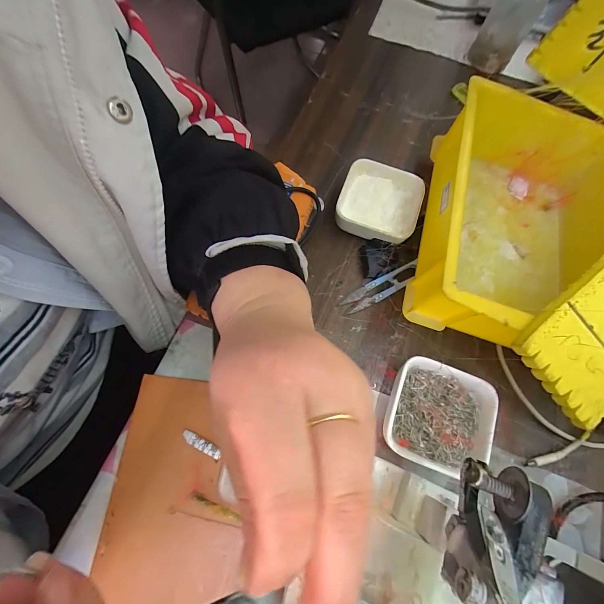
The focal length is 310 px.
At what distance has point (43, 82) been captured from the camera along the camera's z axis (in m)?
0.154

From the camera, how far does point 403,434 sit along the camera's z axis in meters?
0.259

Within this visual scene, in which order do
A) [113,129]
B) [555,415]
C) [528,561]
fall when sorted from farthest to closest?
[555,415]
[113,129]
[528,561]

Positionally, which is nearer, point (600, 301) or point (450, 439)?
point (600, 301)

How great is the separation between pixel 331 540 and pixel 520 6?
1.844 feet

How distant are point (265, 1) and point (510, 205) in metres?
0.681

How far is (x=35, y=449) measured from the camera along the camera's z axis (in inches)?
11.40

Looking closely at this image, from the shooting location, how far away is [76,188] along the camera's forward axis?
0.194 meters

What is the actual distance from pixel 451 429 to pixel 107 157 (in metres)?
0.310

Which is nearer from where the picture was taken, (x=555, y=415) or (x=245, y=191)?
(x=245, y=191)

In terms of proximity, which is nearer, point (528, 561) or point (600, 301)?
point (528, 561)

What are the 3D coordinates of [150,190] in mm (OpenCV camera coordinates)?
(-102, -74, 207)

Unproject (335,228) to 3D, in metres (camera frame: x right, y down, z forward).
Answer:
(0.036, -0.080, 0.334)

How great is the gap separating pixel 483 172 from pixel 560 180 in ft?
0.266

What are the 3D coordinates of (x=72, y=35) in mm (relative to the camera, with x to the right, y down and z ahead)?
(-117, -136, 158)

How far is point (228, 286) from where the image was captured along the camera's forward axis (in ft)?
0.619

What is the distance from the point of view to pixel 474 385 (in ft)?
0.869

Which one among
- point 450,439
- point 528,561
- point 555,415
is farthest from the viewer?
point 555,415

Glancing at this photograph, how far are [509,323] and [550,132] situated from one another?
0.778 ft

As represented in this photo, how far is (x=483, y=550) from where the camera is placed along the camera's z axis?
13.6cm

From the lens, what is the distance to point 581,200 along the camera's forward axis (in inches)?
13.28

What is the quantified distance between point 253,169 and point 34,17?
0.453ft

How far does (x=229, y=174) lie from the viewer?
238mm
